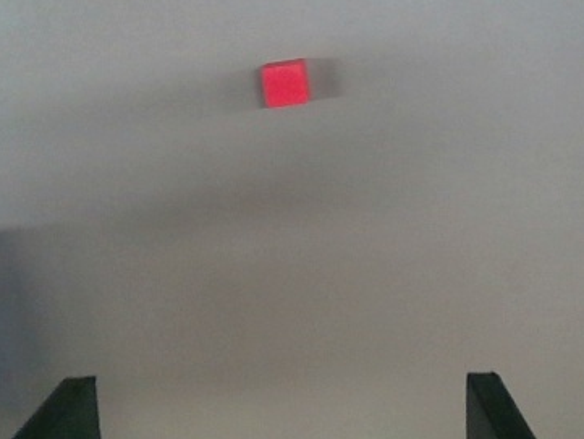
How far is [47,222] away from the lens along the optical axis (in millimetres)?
630

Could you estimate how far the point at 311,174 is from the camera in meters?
0.59

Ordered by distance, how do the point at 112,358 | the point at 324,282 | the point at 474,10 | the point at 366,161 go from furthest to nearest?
1. the point at 112,358
2. the point at 324,282
3. the point at 366,161
4. the point at 474,10

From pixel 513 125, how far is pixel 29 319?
0.52m

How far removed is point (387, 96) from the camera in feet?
1.81

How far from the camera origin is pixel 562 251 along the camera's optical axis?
59.2cm

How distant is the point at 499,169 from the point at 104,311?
41.8 cm

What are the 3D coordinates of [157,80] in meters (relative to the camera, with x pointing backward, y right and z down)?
(-0.567, -0.122, -0.127)

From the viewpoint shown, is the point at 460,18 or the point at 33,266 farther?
the point at 33,266

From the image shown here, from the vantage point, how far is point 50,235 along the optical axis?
0.64 meters

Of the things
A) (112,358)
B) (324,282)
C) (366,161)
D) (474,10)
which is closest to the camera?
(474,10)

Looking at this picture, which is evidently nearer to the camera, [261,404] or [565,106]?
[565,106]

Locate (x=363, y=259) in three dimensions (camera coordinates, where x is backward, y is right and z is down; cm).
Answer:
(-61.4, 7.0, 3.8)

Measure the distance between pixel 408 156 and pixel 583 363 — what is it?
284 millimetres

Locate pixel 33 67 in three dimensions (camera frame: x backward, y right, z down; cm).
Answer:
(-57.3, -23.7, -14.0)

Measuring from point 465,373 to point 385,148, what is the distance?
0.830ft

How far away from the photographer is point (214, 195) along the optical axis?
23.75 inches

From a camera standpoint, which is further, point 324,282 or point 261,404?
point 261,404

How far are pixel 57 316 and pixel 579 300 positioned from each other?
1.730 ft

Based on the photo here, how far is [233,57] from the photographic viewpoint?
21.79 inches

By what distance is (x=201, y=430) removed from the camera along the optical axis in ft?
2.31

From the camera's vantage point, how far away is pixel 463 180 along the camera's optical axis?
575 mm

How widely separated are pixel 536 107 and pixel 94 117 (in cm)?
40.5
